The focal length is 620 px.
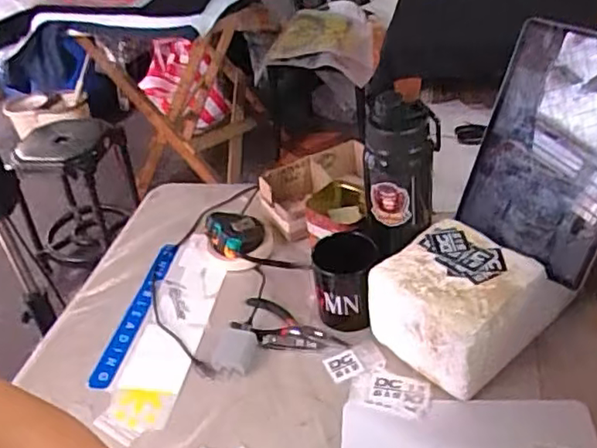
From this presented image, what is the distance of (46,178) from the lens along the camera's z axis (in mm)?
2073

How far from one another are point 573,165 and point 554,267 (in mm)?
111

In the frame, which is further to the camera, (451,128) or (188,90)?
(188,90)

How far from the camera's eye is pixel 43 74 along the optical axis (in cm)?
177.9

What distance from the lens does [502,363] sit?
0.68m

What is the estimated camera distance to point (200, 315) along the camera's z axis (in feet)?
2.67

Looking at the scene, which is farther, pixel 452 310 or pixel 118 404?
pixel 118 404

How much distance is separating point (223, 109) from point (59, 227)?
37.98 inches

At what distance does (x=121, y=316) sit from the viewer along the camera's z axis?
859 mm

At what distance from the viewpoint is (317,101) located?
9.401 feet

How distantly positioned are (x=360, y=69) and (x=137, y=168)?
0.89m

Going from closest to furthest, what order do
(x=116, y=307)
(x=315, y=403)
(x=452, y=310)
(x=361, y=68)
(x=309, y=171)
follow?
(x=452, y=310)
(x=315, y=403)
(x=116, y=307)
(x=309, y=171)
(x=361, y=68)

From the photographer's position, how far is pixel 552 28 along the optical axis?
65.5 cm

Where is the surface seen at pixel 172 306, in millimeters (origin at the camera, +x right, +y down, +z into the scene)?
(-171, 111, 835)

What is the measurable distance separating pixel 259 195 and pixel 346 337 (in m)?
0.31

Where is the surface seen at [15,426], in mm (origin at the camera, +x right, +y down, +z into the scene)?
(-160, 114, 348)

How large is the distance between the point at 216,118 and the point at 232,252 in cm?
211.6

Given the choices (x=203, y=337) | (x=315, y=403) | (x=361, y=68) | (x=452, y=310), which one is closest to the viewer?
(x=452, y=310)

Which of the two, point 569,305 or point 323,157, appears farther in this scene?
point 323,157

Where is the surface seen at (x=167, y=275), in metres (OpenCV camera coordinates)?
(-0.186, 0.073, 0.874)

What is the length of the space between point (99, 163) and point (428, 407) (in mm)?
1552

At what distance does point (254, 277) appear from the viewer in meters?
0.86

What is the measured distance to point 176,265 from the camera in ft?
2.92
